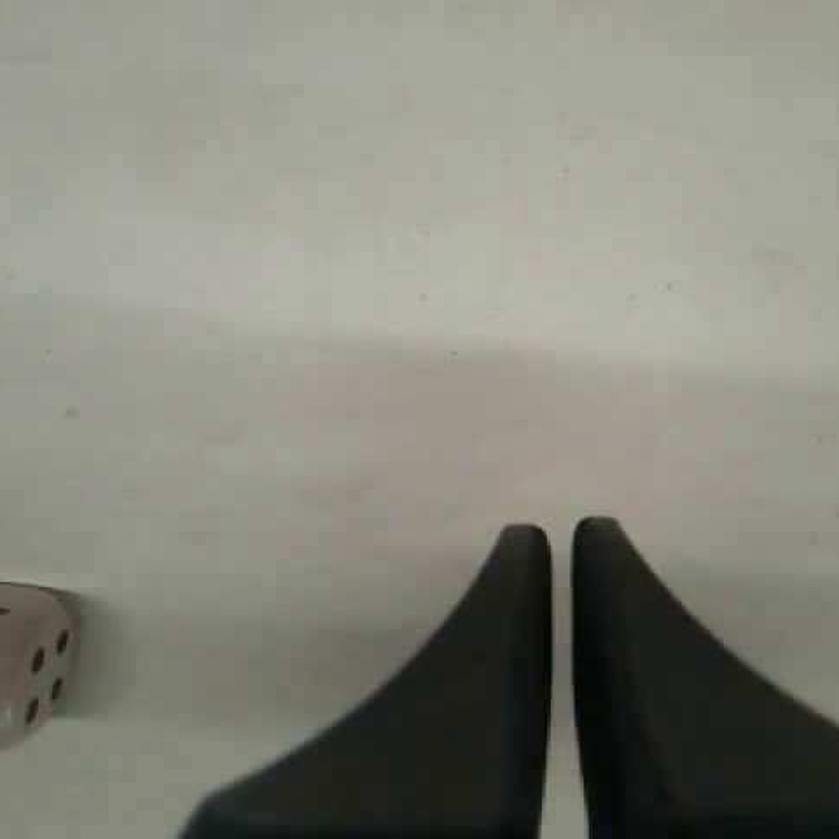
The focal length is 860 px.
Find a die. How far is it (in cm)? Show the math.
Position in the image: (21, 628)
Edge pixels: (22, 584), (22, 740)
Size in pixels = 740 - 584 = 156 px
Real size ≈ 3.7 cm
Distance from the camera = focal length × real size / size in pixels = 860 × 3.7 / 156 = 20.4 cm
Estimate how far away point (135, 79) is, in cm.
20.6
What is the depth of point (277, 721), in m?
0.213
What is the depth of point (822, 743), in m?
0.063
